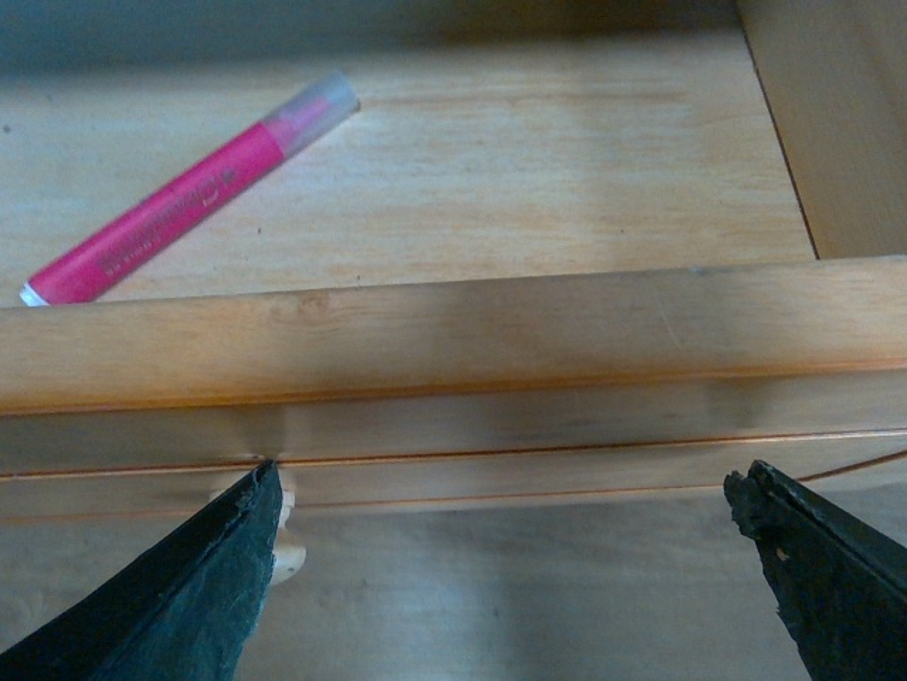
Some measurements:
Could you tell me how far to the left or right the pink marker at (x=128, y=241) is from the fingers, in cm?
left by 11.9 centimeters
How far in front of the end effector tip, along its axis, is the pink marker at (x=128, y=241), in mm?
around 105 millimeters
